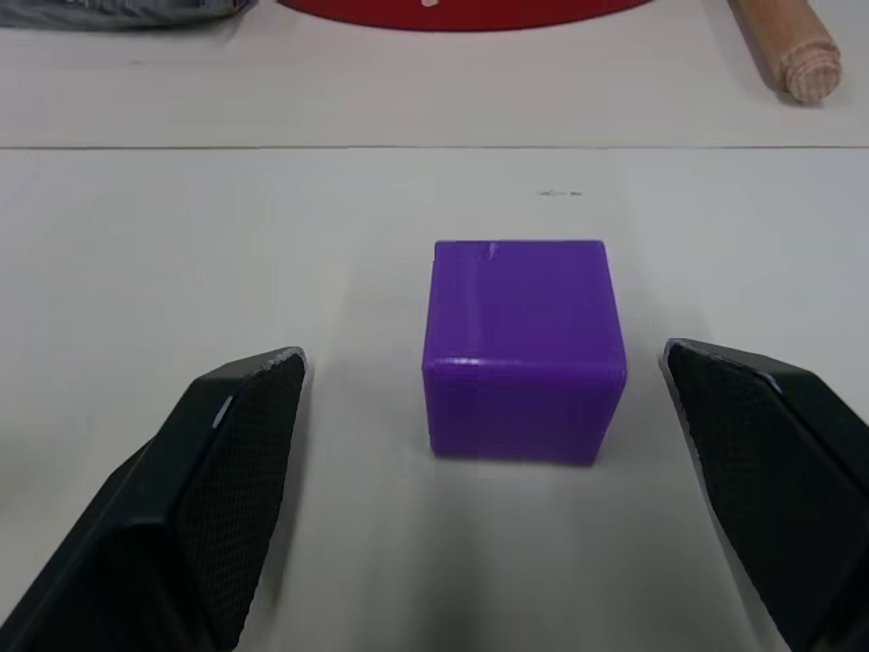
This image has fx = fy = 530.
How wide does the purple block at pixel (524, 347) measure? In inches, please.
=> The breadth of the purple block at pixel (524, 347) is about 1.2 in.
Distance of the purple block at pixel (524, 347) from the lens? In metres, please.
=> The camera is separated from the purple block at pixel (524, 347) by 0.080 m.
